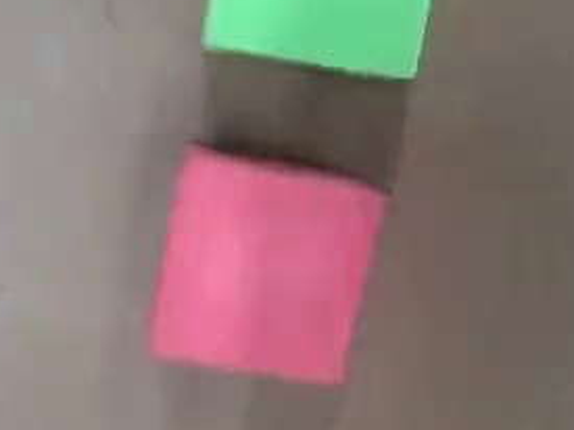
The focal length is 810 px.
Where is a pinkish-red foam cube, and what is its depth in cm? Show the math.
Position in the image: (270, 245)
Edge pixels: (244, 371), (287, 165)
Size in pixels = sqrt((287 - 244)^2 + (371 - 165)^2) = 210 px
Actual size: about 6.1 cm
Distance from the camera = focal length * actual size / size in pixels = 810 * 6.1 / 210 = 23.5 cm
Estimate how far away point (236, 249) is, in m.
0.231
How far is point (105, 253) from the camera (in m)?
0.286
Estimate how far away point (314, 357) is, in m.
0.239
